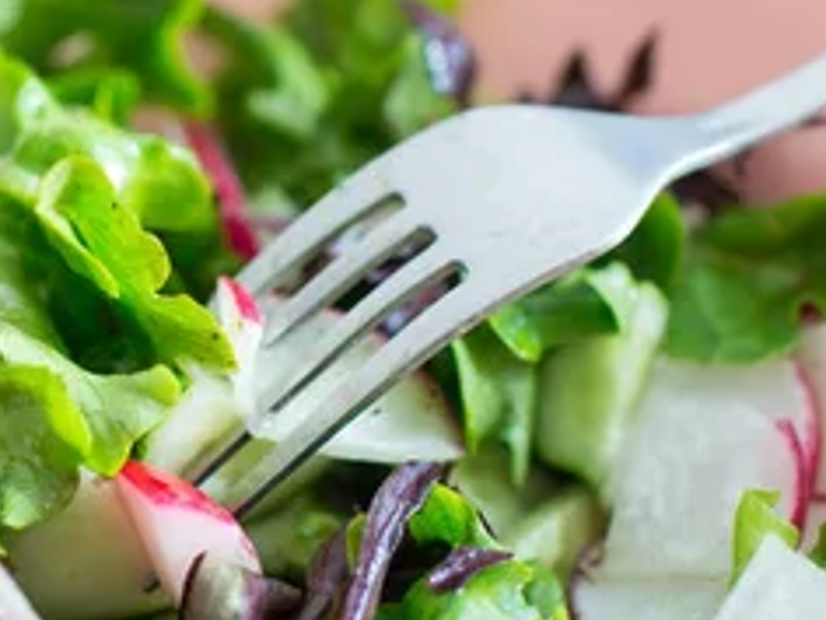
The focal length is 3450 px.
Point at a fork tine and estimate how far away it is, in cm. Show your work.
Position in the image: (348, 397)
Edges: (218, 499), (495, 295)
Size in the image = √((495 - 218)² + (499 - 295)²) = 344 px
Real size ≈ 4.6 cm
Distance = focal length · real size / size in the image = 3450 · 4.6 / 344 = 46.1 cm
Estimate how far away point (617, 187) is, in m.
0.484
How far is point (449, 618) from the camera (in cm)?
42.5
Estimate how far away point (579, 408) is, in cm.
48.9
